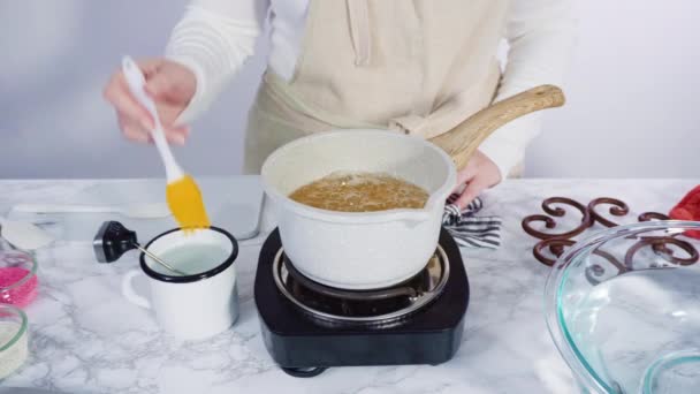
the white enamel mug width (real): 9.7 centimeters.
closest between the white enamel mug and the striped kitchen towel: The white enamel mug.
